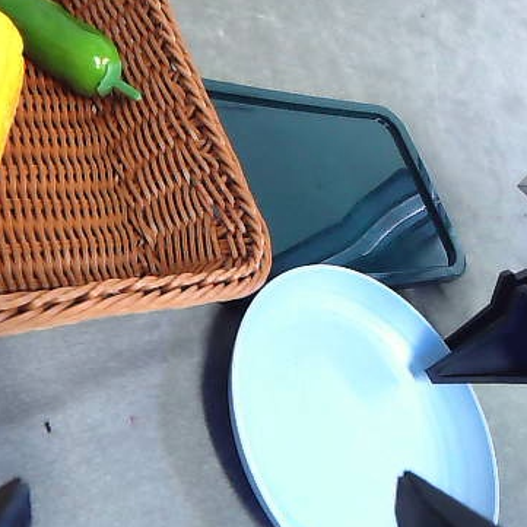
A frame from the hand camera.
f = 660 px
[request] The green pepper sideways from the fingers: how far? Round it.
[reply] left 8 centimeters
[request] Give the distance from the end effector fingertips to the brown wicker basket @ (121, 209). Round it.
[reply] around 26 centimeters
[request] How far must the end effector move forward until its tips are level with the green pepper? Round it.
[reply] around 27 centimeters
